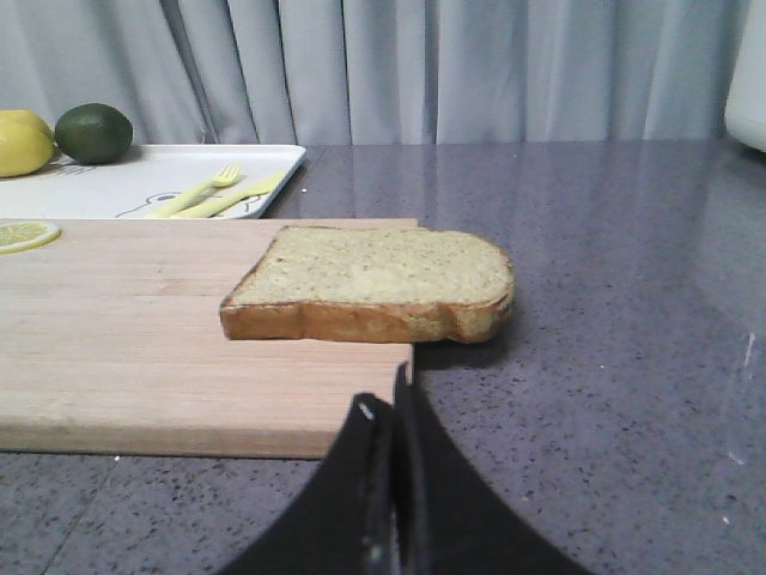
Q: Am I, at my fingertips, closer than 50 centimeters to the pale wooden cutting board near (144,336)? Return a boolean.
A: True
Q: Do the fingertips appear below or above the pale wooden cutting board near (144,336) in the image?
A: Below
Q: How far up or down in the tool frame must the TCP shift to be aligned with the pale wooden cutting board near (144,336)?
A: Down: 6.1 centimeters
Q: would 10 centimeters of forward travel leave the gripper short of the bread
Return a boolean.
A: True
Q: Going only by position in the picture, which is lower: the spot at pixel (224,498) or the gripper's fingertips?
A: The spot at pixel (224,498)
